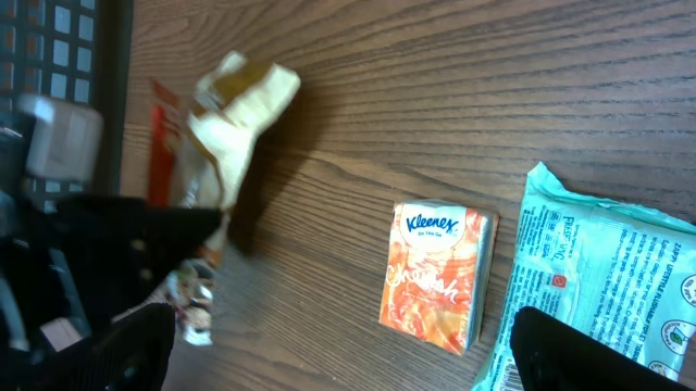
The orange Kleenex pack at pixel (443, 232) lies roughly 10 centimeters from the fingertips.
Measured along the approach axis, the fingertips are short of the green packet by 5 centimeters.
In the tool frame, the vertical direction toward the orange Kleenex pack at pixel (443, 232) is down.
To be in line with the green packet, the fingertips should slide 10 centimeters right.
